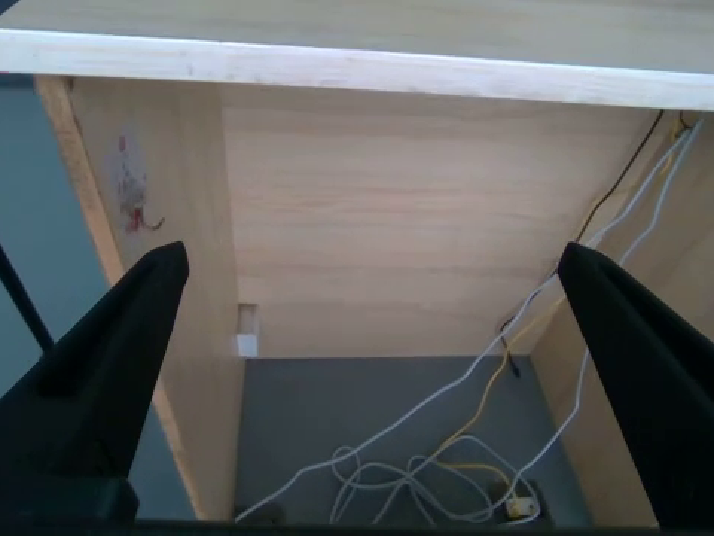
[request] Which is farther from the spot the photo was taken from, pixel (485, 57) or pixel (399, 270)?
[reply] Pixel (399, 270).
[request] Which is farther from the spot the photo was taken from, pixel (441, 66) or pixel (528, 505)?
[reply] Pixel (528, 505).
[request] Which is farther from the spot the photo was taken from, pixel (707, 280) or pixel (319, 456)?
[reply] Pixel (319, 456).
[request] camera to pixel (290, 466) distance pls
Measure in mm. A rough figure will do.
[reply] 1010 mm.
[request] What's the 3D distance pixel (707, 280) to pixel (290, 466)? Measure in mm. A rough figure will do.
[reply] 821 mm.
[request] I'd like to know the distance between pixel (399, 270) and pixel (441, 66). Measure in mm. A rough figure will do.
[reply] 782 mm.
